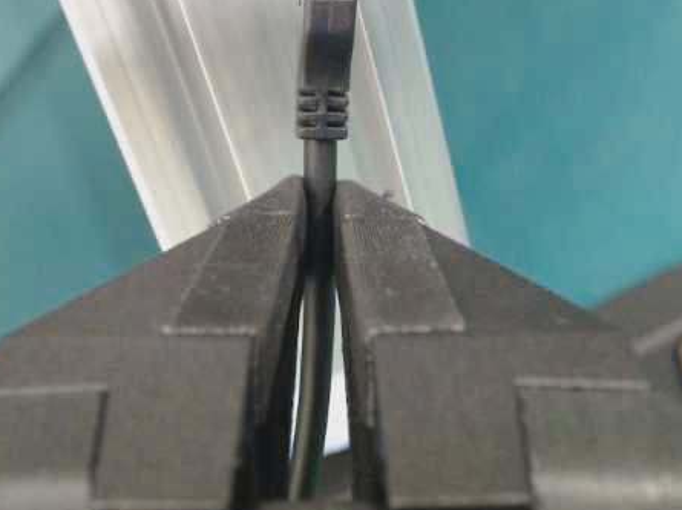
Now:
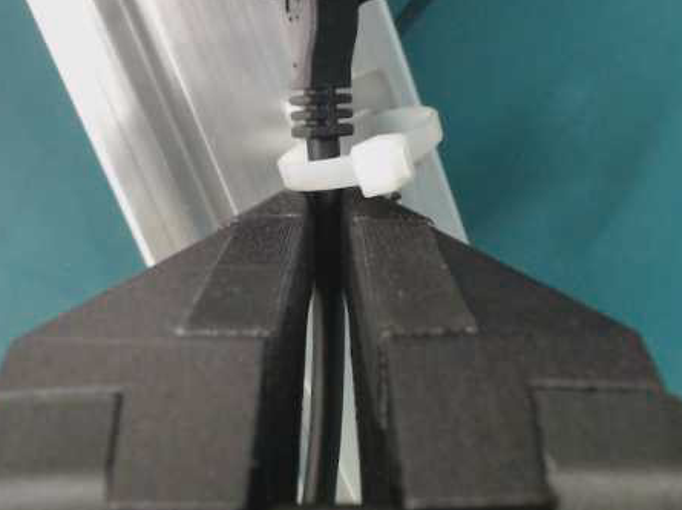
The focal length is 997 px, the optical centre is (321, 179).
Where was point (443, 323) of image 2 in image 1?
on the gripper
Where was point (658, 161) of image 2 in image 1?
out of view
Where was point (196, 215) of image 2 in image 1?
out of view
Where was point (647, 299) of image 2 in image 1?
[585, 46]
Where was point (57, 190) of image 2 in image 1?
out of view
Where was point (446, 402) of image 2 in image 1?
on the gripper
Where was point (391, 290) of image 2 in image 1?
on the gripper
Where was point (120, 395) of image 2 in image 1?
on the gripper
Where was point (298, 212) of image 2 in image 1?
on the gripper
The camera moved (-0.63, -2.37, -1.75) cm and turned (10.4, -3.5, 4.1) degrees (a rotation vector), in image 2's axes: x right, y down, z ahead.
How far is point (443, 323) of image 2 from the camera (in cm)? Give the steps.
In image 1: it moves with the camera, so can't triangulate
Depth by eye ~ 8.8 cm
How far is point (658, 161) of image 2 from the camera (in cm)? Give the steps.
In image 1: out of view, so can't triangulate
Depth by eye ~ 24.1 cm
